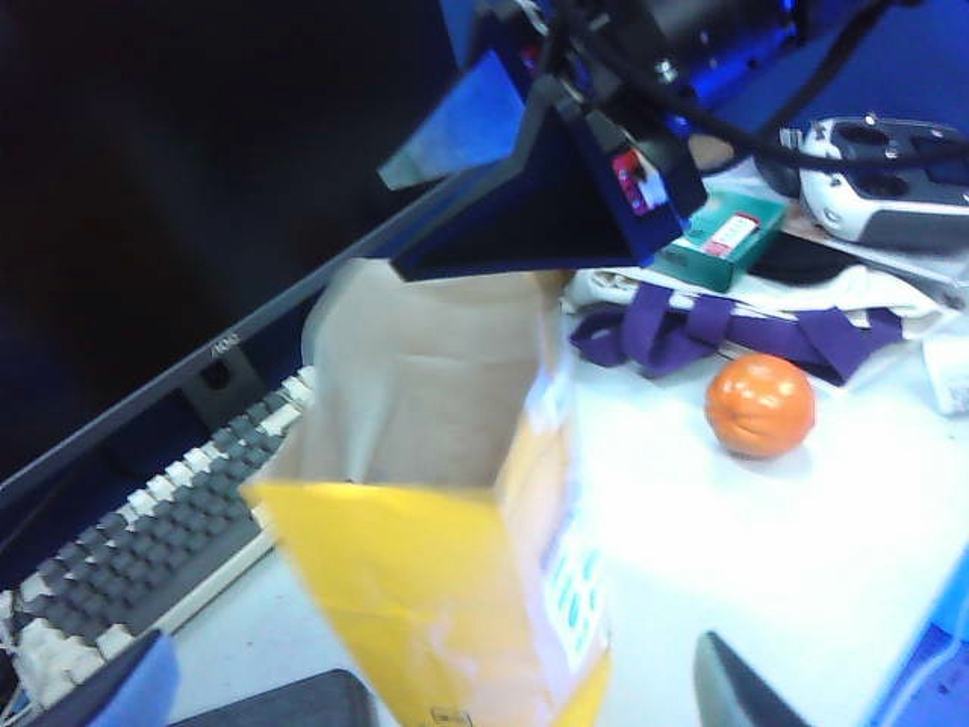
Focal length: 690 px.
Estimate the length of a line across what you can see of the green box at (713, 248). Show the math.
True size ≈ 10.8 cm
Endpoints: (684, 281), (758, 199)
Size in pixels = √((758 - 684)² + (281 - 199)²) = 110 px
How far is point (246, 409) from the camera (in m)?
0.689
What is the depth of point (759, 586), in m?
0.464
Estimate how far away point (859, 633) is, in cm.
42.4
